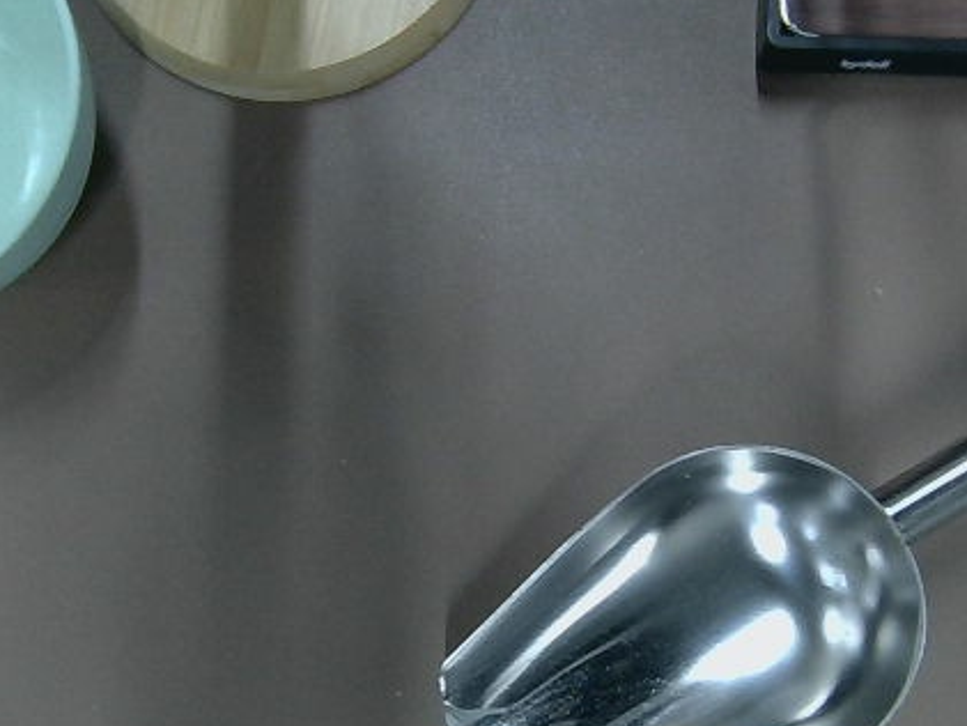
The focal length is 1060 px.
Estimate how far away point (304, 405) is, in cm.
34.9
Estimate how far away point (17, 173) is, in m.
0.35
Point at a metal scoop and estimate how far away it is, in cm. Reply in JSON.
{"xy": [717, 639], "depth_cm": 32.2}
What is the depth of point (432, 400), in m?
0.35
